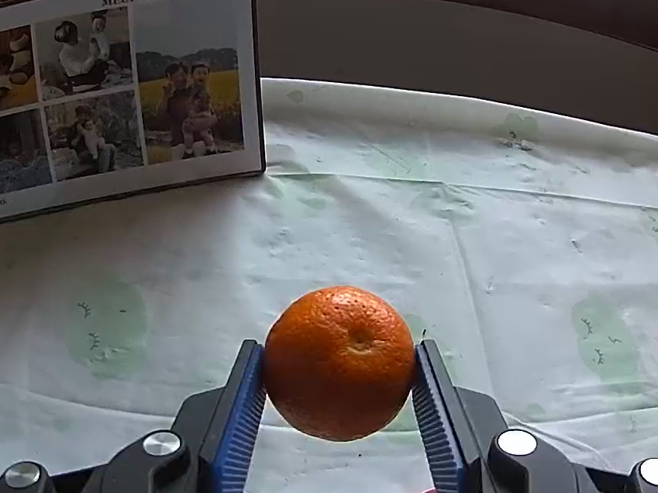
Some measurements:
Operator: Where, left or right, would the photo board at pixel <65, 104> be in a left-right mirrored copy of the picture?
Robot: right
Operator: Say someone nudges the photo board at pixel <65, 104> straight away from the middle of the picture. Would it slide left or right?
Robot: left
